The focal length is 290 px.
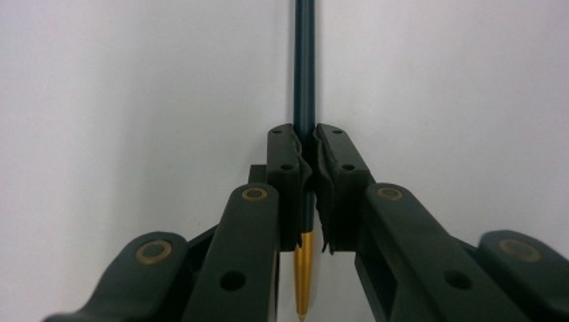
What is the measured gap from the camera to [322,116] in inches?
4.02

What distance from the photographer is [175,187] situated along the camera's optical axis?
4.56 inches

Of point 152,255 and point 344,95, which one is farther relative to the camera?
point 344,95

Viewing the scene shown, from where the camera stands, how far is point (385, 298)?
0.066 meters

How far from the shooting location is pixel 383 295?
0.067m

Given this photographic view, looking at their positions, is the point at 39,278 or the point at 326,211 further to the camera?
the point at 39,278

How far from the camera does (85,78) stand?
0.356 ft

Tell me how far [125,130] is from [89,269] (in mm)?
65

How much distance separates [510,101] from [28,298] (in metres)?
0.214

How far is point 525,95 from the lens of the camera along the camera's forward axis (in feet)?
0.338

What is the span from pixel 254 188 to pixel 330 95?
49mm

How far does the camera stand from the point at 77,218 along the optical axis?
0.120m

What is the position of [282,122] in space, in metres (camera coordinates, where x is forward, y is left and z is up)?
(0.106, 0.000, 0.014)

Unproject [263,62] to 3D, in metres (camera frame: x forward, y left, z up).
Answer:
(0.105, 0.007, 0.035)

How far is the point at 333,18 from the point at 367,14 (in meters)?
0.012

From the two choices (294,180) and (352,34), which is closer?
(294,180)

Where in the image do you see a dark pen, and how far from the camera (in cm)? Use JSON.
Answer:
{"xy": [305, 81], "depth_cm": 10.2}

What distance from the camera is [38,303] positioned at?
0.130 metres
